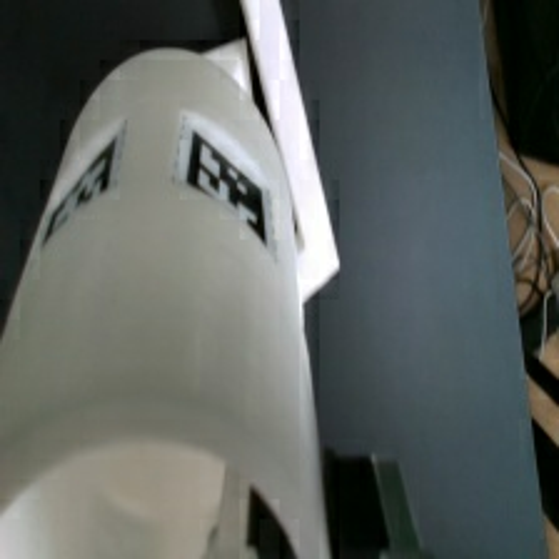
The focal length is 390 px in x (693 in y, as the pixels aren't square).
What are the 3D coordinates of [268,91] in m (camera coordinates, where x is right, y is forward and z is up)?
(-0.010, 0.258, 0.068)

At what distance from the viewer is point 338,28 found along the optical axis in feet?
0.952

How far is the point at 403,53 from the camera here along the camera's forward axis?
30.0 cm

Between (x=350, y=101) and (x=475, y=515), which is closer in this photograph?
(x=350, y=101)

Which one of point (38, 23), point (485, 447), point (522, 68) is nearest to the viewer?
point (38, 23)

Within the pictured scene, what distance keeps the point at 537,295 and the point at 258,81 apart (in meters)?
1.093

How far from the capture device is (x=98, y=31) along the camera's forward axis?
266mm

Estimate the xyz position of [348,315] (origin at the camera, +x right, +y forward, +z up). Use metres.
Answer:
(0.053, 0.325, -0.019)

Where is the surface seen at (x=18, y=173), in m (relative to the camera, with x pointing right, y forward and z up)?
(-0.182, 0.271, 0.039)

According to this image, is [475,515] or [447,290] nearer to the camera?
[447,290]

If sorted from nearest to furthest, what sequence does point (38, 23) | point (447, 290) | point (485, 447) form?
point (38, 23), point (447, 290), point (485, 447)

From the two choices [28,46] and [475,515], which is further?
[475,515]

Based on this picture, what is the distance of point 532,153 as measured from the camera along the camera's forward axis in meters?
1.016

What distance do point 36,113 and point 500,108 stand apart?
3.523 ft

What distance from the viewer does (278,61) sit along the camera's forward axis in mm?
256

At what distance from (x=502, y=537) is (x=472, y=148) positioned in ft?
0.722

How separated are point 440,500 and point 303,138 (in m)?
0.237

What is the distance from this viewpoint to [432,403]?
1.145ft

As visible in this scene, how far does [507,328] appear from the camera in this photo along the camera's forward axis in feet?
1.146

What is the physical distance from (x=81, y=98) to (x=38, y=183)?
0.045 metres

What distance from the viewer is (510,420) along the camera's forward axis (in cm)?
36.5

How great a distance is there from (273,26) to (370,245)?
5.00 inches

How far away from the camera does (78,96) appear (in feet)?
0.886
